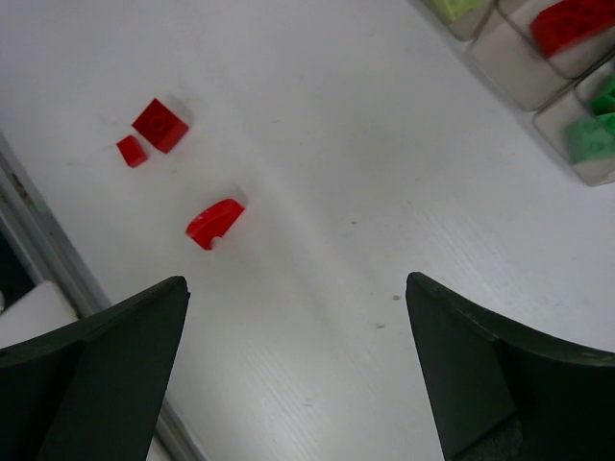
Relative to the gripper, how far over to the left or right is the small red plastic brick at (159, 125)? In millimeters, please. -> left: 120
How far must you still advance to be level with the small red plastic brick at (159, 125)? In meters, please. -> 0.192
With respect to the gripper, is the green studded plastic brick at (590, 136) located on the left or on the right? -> right
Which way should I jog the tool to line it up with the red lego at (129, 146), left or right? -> left
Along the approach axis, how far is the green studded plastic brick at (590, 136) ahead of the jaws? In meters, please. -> 0.154
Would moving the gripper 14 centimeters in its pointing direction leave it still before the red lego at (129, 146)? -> Yep.
